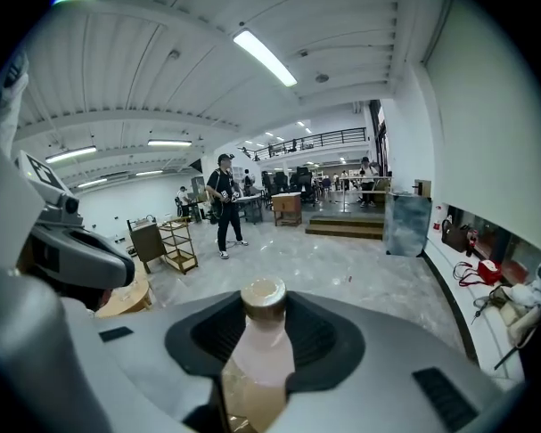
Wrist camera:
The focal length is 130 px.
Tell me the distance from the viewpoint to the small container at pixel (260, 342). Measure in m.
0.46 m

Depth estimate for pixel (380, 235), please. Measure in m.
1.87 m

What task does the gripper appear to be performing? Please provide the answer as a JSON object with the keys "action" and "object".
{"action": "holding", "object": "bottle-like item with a round cap"}

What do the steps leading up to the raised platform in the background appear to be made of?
The steps appear to be made of wood.

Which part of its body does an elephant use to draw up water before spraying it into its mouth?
An elephant uses its trunk to draw up water.

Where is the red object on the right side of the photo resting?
The red object is resting on the white ledge along the right-hand wall.

